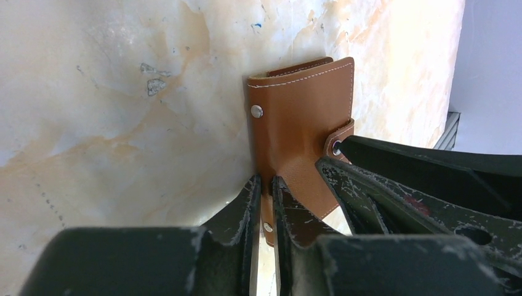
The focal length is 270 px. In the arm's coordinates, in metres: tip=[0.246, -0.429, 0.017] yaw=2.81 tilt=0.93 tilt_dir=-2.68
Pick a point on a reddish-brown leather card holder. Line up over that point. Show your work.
Reddish-brown leather card holder: at (301, 94)
Spot straight below the gripper: (265, 182)
Gap right in the picture: about 0.019 m
Gap up in the picture: about 0.049 m
Picture right, in the arm's axes = (cos(yaw), sin(yaw)) = (cos(2.81), sin(2.81)) = (-0.946, 0.326)
Picture up, in the arm's axes = (-sin(yaw), cos(yaw)) = (-0.326, -0.946)
Move = gap right * picture right + gap up * picture up = 0.019 * (-0.946, 0.326) + 0.049 * (-0.326, -0.946) = (-0.034, -0.040) m
Target = tip + move = (0.246, -0.429) + (-0.034, -0.040) = (0.212, -0.469) m
Length of the move = sqrt((-0.034)^2 + (-0.040)^2) = 0.052 m
Lined up before the move (within 0.02 m)? 0.052 >= 0.02, so no
